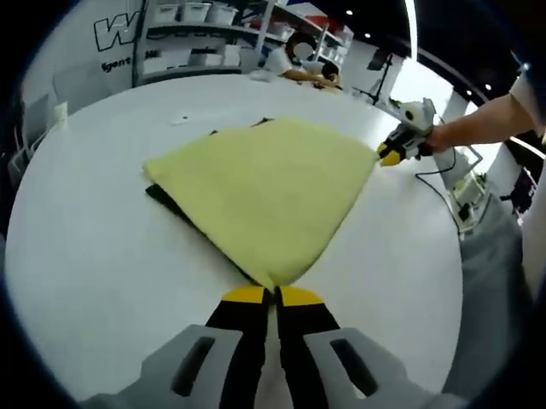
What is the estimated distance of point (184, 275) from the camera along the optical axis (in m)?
0.117

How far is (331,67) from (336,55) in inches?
94.89

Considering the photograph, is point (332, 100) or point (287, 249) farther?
point (332, 100)

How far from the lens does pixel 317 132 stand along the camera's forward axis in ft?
1.121

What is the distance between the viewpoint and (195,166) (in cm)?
18.6

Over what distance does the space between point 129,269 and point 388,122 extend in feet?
4.369

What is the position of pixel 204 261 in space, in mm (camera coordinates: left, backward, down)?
(56, -129, 45)

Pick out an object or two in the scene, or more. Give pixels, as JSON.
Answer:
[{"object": "white table", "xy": [94, 230]}]

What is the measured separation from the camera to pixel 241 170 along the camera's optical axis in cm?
19.7

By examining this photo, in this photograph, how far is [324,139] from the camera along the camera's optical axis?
32.6 centimetres

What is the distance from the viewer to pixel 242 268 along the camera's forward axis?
128 mm

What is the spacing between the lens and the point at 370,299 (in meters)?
0.132

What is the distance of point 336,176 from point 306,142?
86 millimetres

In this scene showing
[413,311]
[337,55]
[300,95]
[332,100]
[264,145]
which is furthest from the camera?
[337,55]

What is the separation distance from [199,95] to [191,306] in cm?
53.7

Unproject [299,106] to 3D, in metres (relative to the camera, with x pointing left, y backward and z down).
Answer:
(-0.074, -0.507, -0.305)

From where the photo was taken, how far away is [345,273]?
0.486 ft

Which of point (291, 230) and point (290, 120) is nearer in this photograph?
point (291, 230)
